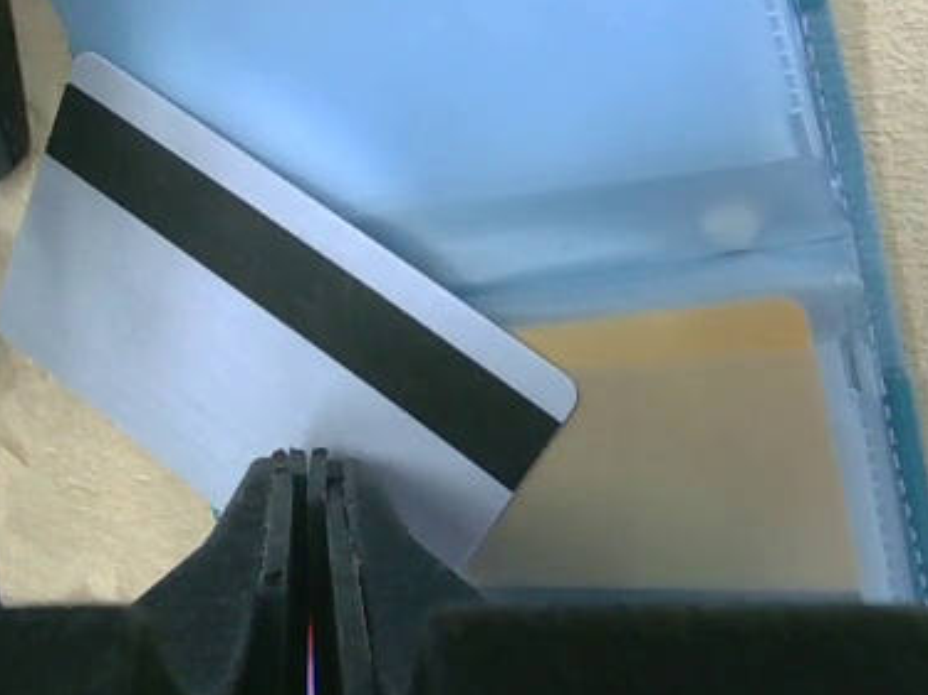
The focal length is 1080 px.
1. What's the real length of the greyish credit card seen at 211,305, longest dimension?
1. 2in 2. 3in 3. 1in
2.
2. Tell me which of the tan card seen at 676,500 and the greyish credit card seen at 211,305 sits nearer to the lens.
1. the tan card 2. the greyish credit card
1.
